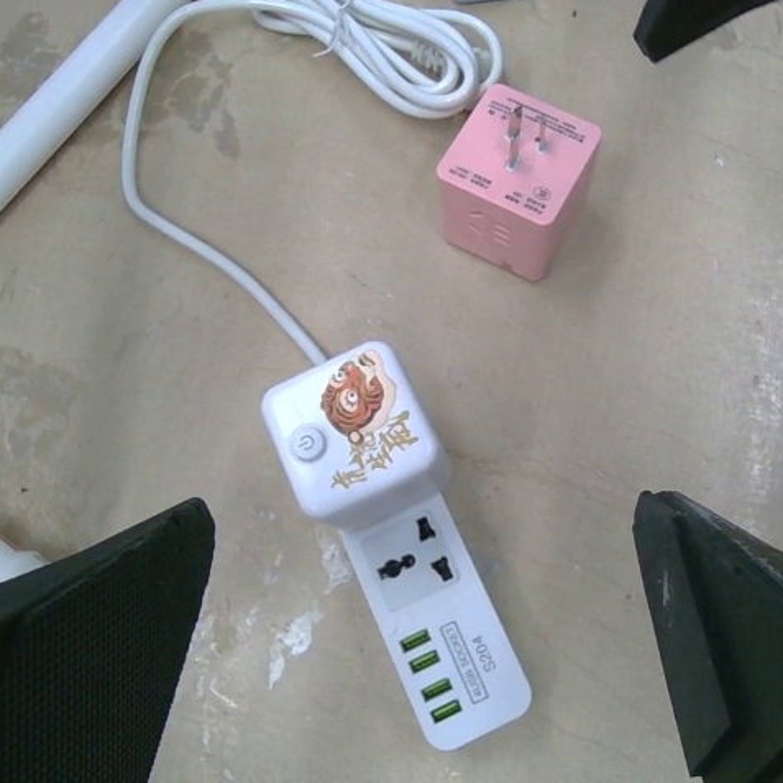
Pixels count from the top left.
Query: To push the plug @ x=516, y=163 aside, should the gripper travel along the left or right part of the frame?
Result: right
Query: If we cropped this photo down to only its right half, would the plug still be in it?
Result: yes
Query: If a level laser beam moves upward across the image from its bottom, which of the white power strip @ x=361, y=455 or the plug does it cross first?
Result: the white power strip
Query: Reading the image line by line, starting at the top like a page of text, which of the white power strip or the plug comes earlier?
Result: the plug
